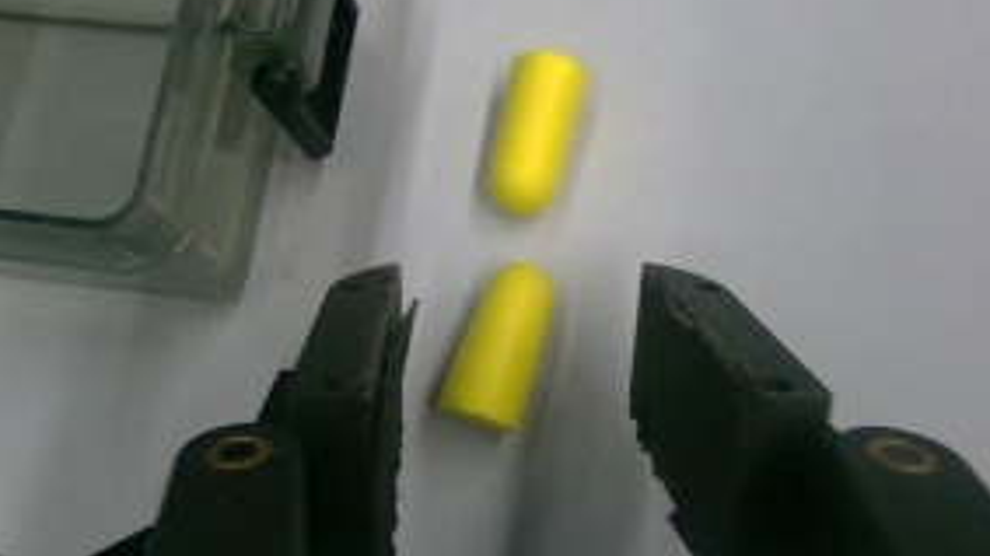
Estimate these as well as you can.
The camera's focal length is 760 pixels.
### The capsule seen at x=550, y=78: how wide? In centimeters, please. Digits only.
1.0

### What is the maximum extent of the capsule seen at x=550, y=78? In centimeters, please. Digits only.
2.7

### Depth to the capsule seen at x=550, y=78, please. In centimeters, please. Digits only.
11.8

